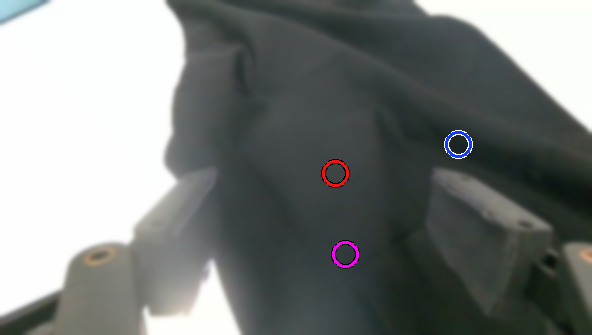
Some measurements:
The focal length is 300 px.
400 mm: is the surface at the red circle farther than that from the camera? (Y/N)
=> N
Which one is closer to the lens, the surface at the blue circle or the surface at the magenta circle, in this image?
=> the surface at the magenta circle
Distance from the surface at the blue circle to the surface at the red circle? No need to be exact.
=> ~68 mm
